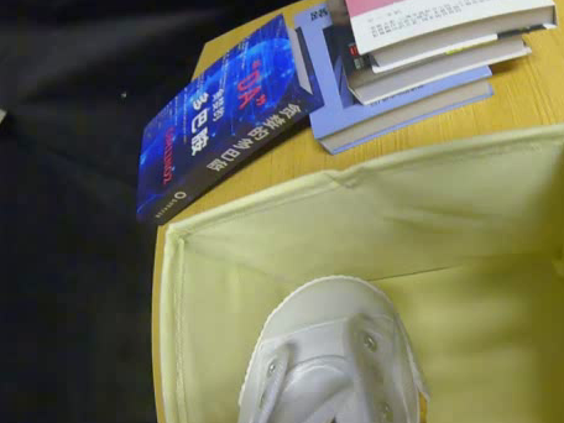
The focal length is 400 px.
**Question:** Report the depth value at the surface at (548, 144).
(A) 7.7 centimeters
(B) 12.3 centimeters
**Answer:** (B)

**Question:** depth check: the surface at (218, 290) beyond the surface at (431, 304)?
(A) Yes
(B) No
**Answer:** (B)

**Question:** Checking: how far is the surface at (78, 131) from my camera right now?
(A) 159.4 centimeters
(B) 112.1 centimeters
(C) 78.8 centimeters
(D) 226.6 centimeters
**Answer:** (C)

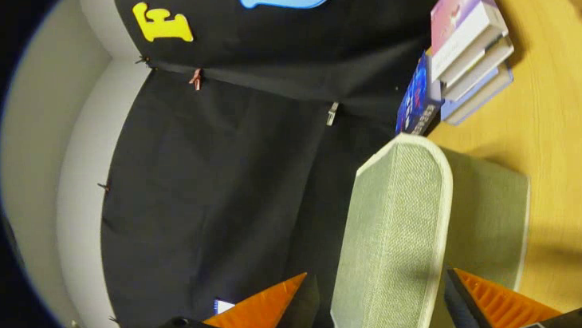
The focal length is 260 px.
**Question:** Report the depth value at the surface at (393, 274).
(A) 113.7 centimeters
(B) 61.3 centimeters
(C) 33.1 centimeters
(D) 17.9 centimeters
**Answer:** (D)

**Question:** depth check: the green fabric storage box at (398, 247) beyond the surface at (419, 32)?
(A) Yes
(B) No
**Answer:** (B)

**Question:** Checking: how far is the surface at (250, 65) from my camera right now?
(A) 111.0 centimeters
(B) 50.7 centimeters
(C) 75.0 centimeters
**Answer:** (A)

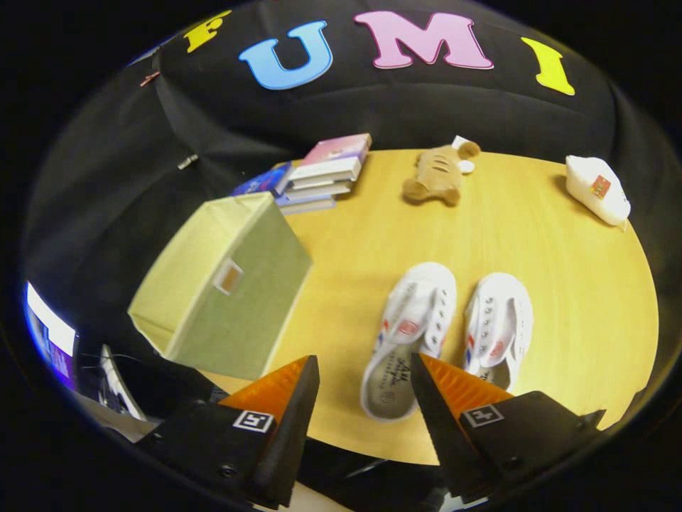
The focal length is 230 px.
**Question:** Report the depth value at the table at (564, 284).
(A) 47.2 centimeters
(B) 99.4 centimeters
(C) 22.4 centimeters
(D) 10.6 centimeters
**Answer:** (C)

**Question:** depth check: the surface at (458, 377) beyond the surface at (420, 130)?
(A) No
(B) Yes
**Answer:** (A)

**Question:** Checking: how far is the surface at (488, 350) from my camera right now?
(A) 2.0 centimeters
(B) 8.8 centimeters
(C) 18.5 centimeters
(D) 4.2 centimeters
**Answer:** (C)

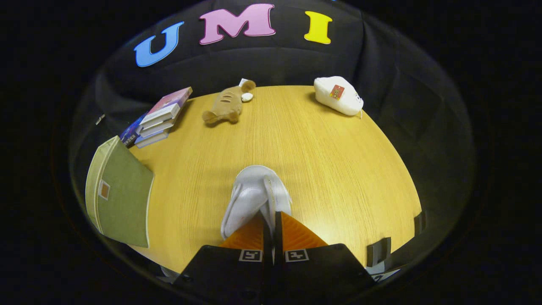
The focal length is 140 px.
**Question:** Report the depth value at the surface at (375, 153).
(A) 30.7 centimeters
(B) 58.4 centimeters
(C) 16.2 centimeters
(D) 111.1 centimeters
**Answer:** (A)

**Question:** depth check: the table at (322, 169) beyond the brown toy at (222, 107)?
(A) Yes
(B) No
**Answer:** (B)

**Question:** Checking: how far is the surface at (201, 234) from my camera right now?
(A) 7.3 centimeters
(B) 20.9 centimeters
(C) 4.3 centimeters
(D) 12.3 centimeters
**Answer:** (B)

